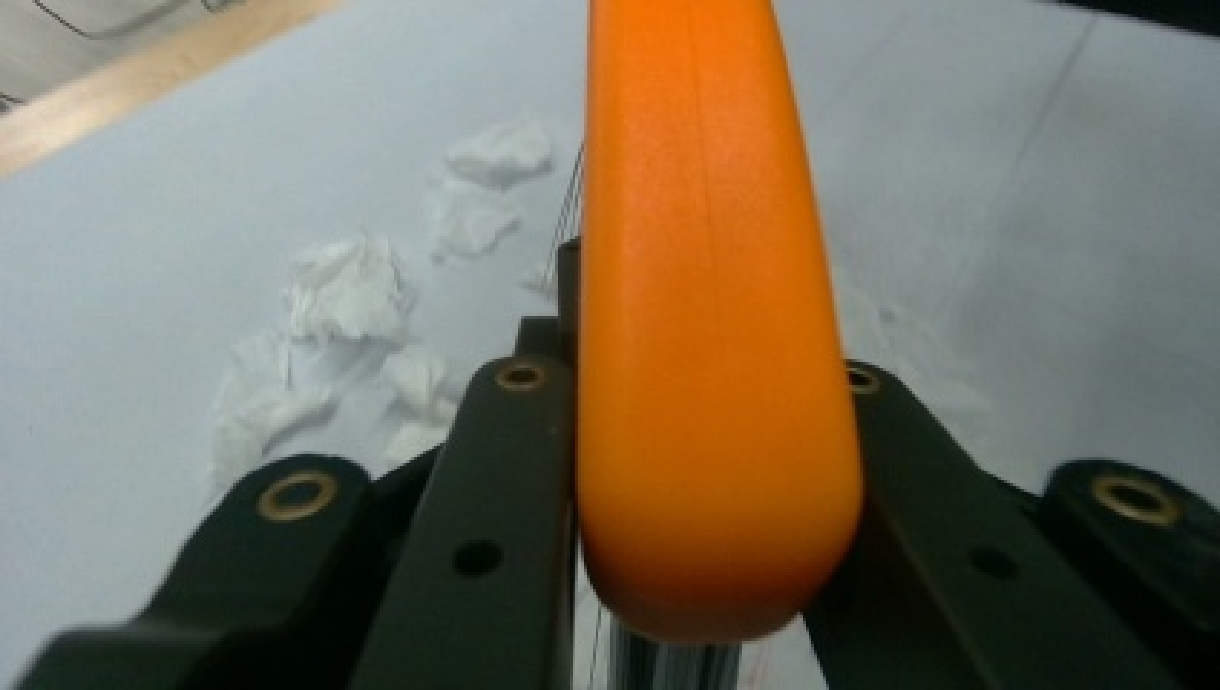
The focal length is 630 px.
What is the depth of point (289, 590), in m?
0.052
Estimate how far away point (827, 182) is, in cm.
28.4
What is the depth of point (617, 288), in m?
0.071
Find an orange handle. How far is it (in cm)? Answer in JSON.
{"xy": [723, 484], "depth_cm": 6.2}
